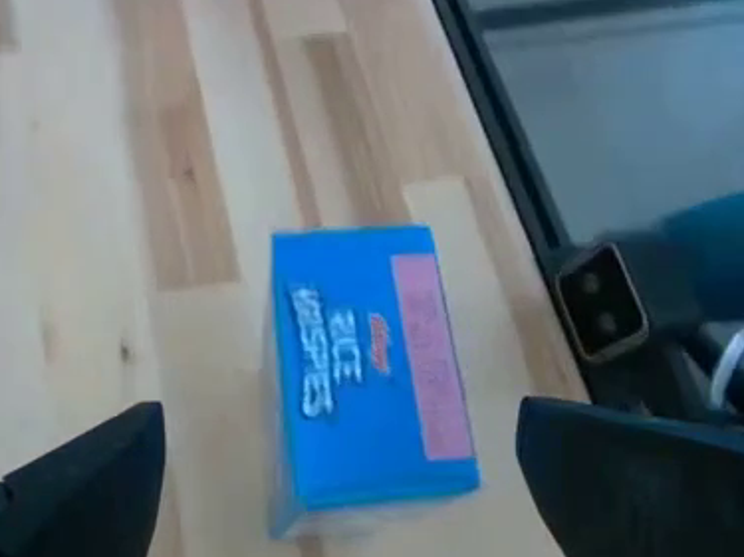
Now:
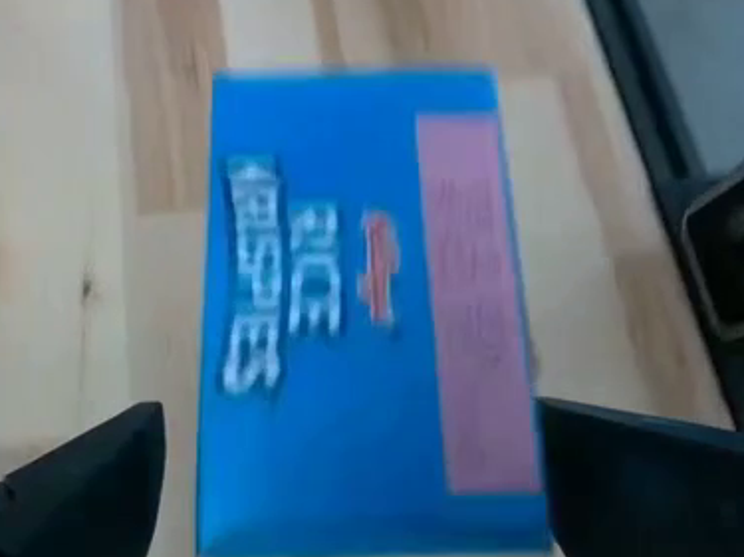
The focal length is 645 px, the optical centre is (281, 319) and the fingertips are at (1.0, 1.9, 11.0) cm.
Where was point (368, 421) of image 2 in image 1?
[382, 427]
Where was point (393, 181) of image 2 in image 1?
[381, 294]
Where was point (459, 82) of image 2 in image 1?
[410, 234]
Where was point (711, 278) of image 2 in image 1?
[576, 321]
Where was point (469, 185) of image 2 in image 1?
[423, 294]
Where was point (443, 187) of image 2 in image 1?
[409, 296]
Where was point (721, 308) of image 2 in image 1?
[584, 341]
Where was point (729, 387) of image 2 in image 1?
[594, 394]
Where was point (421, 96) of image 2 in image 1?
[390, 244]
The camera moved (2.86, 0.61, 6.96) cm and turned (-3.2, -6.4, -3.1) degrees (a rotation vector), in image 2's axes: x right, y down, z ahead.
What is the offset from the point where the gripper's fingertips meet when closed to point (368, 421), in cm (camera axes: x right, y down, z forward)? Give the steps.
Match in image 1: (382, 427)
Lens distortion: small
Without the rotation = (382, 427) rotated by (3.2, 6.4, 3.1) degrees = (451, 400)
Shift in x = 451 − 368 = 83 px
Pixels from centre = 451 − 281 = 170 px
Depth = (focal length × move right − pixels from centre × move ahead) / shift = (645 × 2.86 − 170 × 6.96) / 83 = (1844.7 − 1183.2) / 83 = 661.5 / 83 = 8.0 cm
Right of the camera = (x − centre x) × depth / focal length = (368 − 281) × 8.0 / 645 = 1.1 cm
Down from the camera = (y − centre y) × depth / focal length = (421 − 319) × 8.0 / 645 = 1.3 cm
Offset = (right, down, depth) − fingertips = (1.1, 1.3, 8.0) − (1.0, 1.9, 11.0) = (0.1, -0.6, -3.0) cm
Between the fingers? maybe
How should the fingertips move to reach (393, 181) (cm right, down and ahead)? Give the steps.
Match in image 1: (381, 294)
Lens distortion: small
Without the rotation = (381, 294) rotated by (3.2, 6.4, 3.1) degrees = (459, 264)
Shift in y = 264 − 181 = 83 px
Pixels from centre = 264 − 319 = -55 px
Depth = (focal length × move down − pixels from centre × move ahead) / shift = (645 × 0.61 − (-55) × 6.96) / 83 = (393.45 − (-382.8)) / 83 = 776.25 / 83 = 9.4 cm
Right of the camera = (x − centre x) × depth / focal length = (393 − 281) × 9.4 / 645 = 1.6 cm
Down from the camera = (y − centre y) × depth / focal length = (181 − 319) × 9.4 / 645 = -2.0 cm
Offset = (right, down, depth) − fingertips = (1.6, -2.0, 9.4) − (1.0, 1.9, 11.0) = (0.6, -3.9, -1.6) cm
Between the fingers? no
